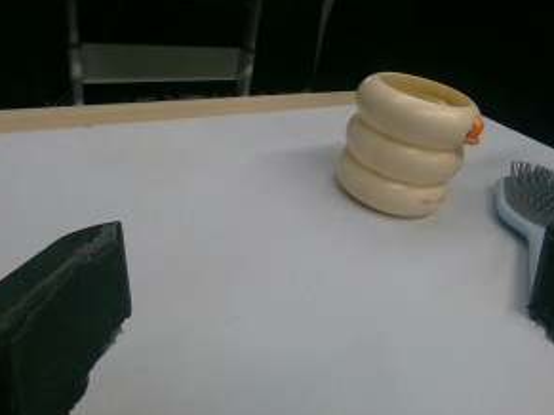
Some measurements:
To sit in the horizontal centre of the image, should the hairbrush move right or left?
Answer: left
To place the ringed cup at the horizontal centre of the image, should we move it left or right?
Answer: left
Does the ringed cup have a width above 50 mm?
Answer: yes
